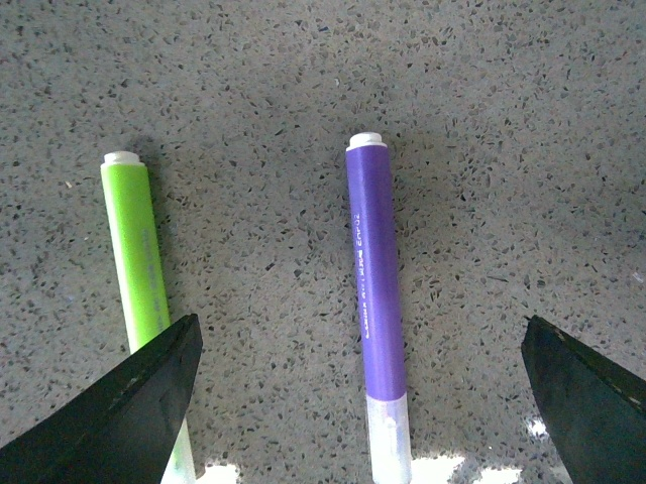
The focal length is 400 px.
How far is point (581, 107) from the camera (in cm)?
15.2
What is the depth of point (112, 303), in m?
0.15
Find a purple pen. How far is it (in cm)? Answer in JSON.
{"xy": [366, 155], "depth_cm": 14.1}
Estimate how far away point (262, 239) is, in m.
0.15
